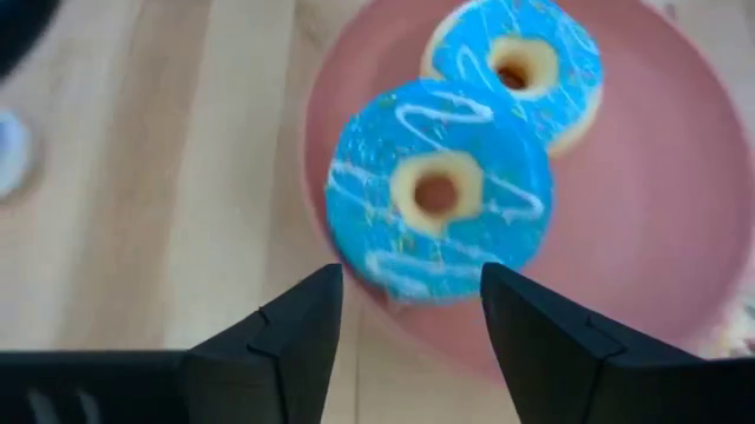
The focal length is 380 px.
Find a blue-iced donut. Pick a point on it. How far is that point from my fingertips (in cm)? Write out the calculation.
Where the fingertips would meet: pixel (415, 282), depth ≈ 11.0 cm
Blue-iced donut: pixel (437, 131), depth ≈ 13.0 cm
Ahead = object depth − fingertip depth = 13.0 − 11.0 = 2.0 cm
Right of the fingertips ≈ 0.9 cm
Down from the fingertips ≈ -4.8 cm
Straight-line distance = √(ahead² + right² + down²) = √(2.0² + 0.9² + (-4.8)²) = 5.3 cm
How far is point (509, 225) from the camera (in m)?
0.131
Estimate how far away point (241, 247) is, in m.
0.166
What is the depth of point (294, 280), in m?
0.164
